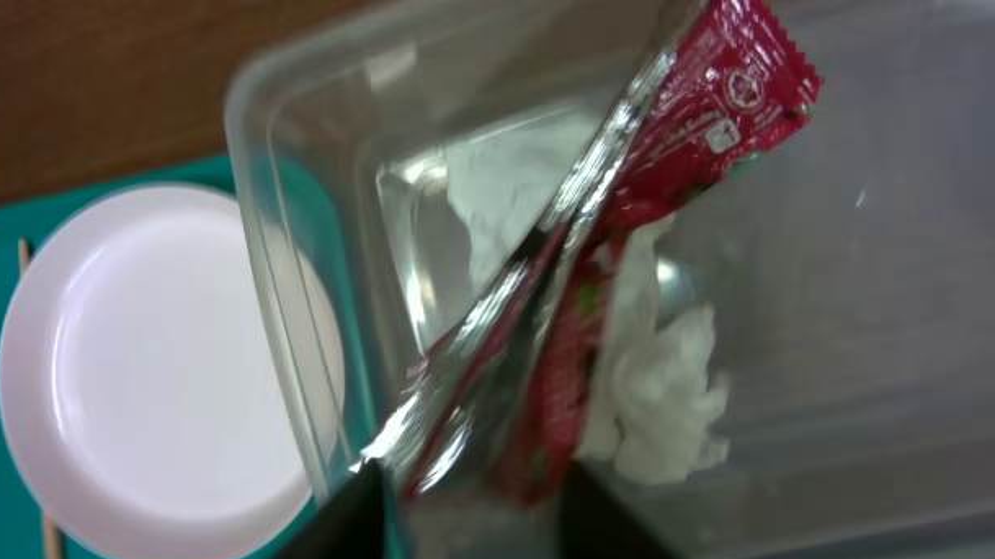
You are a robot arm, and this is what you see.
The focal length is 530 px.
To aim at the teal tray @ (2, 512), where should the TCP go, across and up or down? The end effector points straight at the teal tray after shifting 26.0 centimeters left and 16.0 centimeters down.
What is the depth gap between the gripper fingertips and the teal tray, along the approach direction only? The gripper's remaining advance to be level with the teal tray is 14.0 centimeters.
